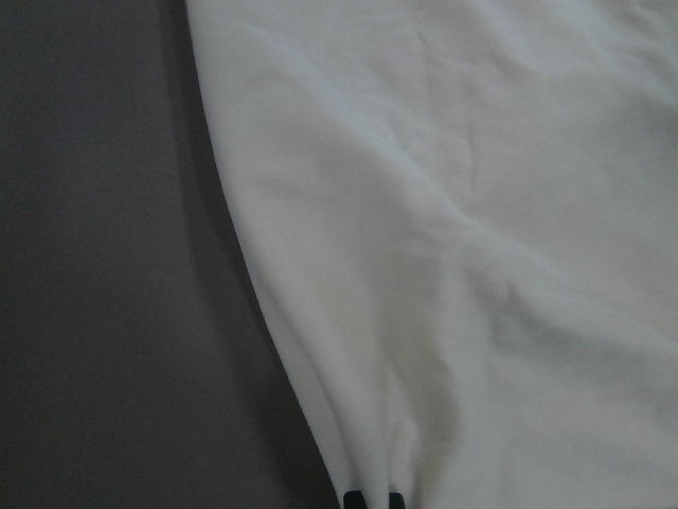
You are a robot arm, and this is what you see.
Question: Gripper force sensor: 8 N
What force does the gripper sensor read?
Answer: The gripper force sensor reads 8 N.

Question: Can you tell how far the cloth at (477, 212) is from the camera?
Answer: Approximately 0.179 metres

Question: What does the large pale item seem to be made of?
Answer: It seems to be made of soft woven fabric.

Question: Does the surface at (525, 276) fall at a range of less than 0.08 metres from the camera? Yes or no?
Answer: No

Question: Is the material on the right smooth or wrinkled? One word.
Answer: Wrinkled

Question: How far away does the surface at (481, 38) sit from the point where this was shot?
Answer: Approximately 0.191 metres

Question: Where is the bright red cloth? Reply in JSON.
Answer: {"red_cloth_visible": false, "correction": "The cloth is white, not red; it covers the right side of the view."}

